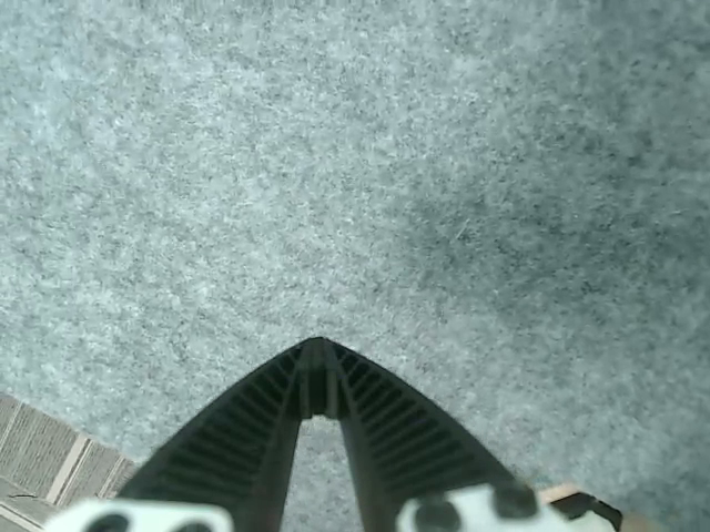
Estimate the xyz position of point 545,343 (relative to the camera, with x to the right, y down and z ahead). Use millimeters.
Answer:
(67, 26, 174)

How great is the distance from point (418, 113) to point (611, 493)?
6.06 inches

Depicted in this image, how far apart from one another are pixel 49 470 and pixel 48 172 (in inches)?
44.37

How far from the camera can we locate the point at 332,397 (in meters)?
0.11

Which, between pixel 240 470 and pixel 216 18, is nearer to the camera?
pixel 240 470

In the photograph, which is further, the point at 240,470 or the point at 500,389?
the point at 500,389

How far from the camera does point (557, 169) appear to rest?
15.8 cm

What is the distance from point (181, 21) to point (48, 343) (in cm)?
12.8

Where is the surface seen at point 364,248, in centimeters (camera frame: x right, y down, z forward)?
(0.4, -0.6, 17.1)

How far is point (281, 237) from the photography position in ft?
0.57

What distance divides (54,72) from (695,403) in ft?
0.80

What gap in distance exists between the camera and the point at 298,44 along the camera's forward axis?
15.5 cm

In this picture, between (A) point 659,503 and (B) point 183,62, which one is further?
(A) point 659,503

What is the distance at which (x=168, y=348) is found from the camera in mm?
188

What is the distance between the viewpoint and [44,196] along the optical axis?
0.577 ft

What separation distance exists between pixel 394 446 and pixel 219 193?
111 mm

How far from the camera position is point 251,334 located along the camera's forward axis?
18.4 centimetres

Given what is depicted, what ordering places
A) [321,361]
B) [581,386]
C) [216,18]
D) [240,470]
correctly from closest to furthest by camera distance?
1. [240,470]
2. [321,361]
3. [216,18]
4. [581,386]

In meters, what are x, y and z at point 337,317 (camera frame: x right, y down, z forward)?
(-0.005, 0.018, 0.179)

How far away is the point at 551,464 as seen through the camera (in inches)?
7.23

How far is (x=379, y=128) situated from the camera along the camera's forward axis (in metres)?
0.16

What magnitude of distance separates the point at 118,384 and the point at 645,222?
196 mm

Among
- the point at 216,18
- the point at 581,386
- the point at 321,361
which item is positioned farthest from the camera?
the point at 581,386
